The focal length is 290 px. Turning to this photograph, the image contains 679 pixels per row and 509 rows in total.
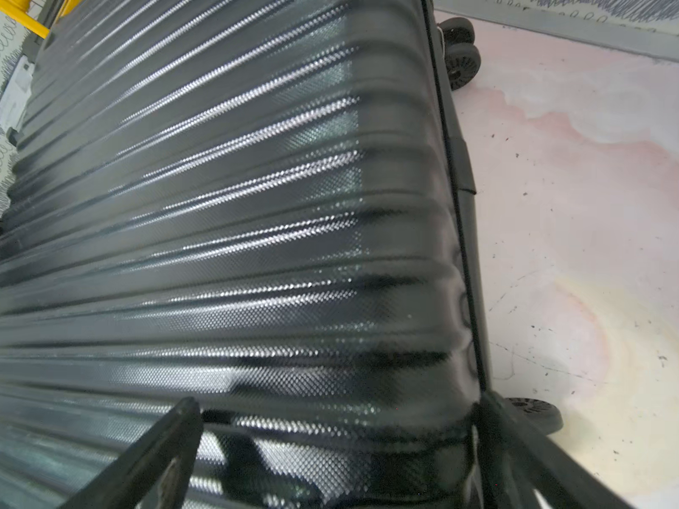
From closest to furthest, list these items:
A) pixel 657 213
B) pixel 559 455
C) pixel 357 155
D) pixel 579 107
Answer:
1. pixel 559 455
2. pixel 357 155
3. pixel 657 213
4. pixel 579 107

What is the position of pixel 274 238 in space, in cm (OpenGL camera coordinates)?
(-2.4, 0.5, -10.3)

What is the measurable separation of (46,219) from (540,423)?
37.3 centimetres

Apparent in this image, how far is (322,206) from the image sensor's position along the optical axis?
96 millimetres

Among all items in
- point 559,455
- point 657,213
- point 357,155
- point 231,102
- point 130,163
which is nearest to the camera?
point 559,455

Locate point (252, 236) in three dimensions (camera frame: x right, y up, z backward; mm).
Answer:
(-33, 7, -107)

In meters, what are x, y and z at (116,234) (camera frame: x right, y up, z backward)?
(-0.115, 0.010, -0.144)

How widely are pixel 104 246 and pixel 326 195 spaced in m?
0.13

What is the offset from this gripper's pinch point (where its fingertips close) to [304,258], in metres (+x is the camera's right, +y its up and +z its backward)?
(-0.011, 0.048, 0.000)

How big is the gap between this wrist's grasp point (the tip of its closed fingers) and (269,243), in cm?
5.9

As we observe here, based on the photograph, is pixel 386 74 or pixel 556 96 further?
pixel 556 96

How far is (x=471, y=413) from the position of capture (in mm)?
87

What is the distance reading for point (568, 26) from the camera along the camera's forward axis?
29.4 centimetres

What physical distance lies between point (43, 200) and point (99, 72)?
0.09 metres

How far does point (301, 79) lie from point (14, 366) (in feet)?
0.80

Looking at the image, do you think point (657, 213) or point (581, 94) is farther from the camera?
point (581, 94)

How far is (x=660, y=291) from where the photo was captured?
8.99 inches

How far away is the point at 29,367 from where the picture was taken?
0.562 feet

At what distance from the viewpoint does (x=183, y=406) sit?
0.09m

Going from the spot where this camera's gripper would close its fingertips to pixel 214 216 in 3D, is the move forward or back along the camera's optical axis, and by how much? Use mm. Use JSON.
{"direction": "forward", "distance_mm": 21}

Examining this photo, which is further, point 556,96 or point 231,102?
point 556,96

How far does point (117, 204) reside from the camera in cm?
14.8

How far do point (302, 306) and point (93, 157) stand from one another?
6.71 inches

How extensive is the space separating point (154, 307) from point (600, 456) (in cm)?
32.5

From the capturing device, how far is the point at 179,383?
113 millimetres

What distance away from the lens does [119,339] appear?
0.447ft

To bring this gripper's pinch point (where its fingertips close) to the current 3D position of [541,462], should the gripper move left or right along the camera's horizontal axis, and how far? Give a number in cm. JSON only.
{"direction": "right", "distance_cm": 4.9}
